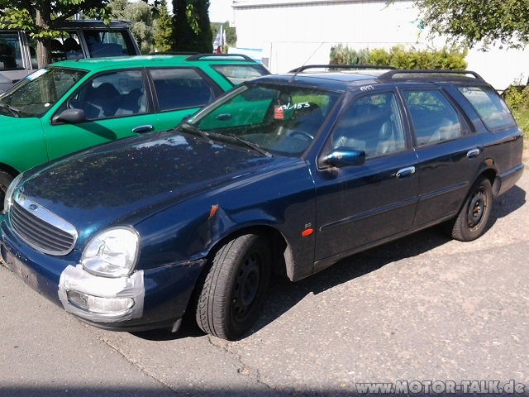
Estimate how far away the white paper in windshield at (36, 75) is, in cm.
632.2
